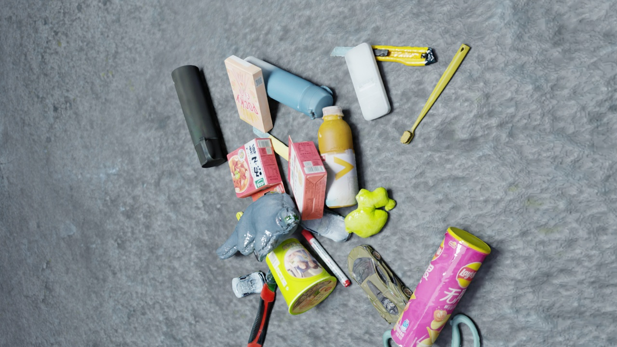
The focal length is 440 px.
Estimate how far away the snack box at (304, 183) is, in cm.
85.0
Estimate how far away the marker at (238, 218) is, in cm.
101.7
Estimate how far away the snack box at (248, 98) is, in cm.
92.5
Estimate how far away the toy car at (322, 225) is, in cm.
88.2
